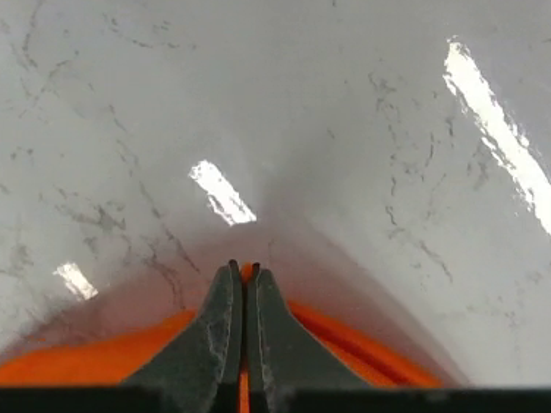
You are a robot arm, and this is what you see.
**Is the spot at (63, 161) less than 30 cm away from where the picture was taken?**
Yep.

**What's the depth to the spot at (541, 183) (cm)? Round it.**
15 cm.

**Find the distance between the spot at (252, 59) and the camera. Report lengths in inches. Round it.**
6 in.

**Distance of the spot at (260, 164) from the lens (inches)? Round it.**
6 in.

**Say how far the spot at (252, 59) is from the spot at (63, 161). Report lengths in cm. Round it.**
7 cm.

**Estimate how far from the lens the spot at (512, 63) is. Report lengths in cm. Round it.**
14 cm.

